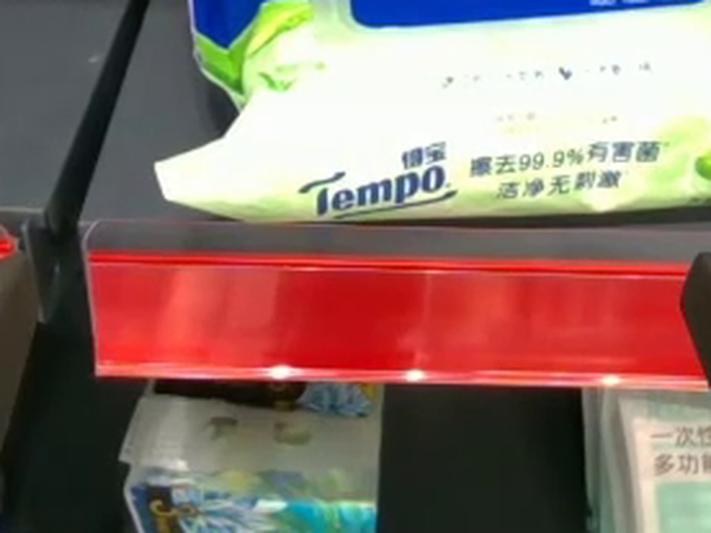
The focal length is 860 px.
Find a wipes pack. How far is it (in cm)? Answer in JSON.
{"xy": [542, 63], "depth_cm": 22.9}
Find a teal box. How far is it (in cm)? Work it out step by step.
Location: (251, 477)
Edge pixels: (132, 511), (374, 522)
Size in pixels = √((374 − 132)² + (522 − 511)²) = 242 px
True size ≈ 13.2 cm
Distance = focal length × true size / size in pixels = 860 × 13.2 / 242 = 46.9 cm
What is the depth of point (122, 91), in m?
0.29
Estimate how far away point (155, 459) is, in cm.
44.8
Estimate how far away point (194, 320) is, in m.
0.25
